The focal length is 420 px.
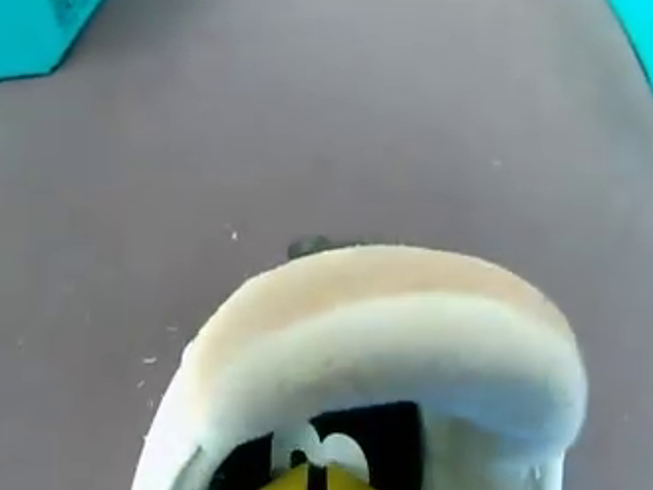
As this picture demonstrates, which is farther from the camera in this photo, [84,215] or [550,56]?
[550,56]

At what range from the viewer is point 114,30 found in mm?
195

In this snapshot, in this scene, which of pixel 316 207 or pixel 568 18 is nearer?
pixel 316 207

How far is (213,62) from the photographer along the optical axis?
0.624 feet

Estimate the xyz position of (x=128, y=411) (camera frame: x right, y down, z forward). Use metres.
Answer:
(-0.072, 0.058, 0.130)

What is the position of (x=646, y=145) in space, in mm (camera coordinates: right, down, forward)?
(220, -80, 224)

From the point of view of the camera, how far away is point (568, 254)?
0.178m

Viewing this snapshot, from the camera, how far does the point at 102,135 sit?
6.64 inches

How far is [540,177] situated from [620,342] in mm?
92

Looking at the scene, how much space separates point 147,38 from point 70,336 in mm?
159

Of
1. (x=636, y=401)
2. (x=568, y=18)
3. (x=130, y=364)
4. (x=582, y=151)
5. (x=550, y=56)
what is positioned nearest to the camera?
(x=130, y=364)

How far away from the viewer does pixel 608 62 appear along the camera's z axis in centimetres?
25.2

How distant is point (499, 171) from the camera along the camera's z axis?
18.8 cm

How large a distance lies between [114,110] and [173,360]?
122 mm

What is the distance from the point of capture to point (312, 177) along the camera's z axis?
172 mm

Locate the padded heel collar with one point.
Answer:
[380,324]

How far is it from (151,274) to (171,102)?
0.277 feet

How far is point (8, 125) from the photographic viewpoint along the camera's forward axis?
0.546ft
